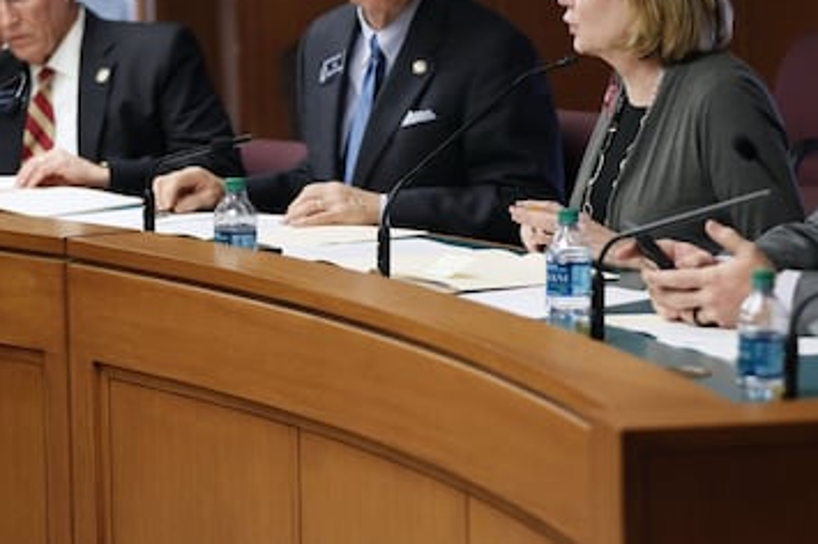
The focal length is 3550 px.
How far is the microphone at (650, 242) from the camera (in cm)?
502.9
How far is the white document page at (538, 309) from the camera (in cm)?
573.0
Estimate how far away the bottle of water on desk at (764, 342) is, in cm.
442.6
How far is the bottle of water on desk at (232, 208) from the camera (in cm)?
660.8
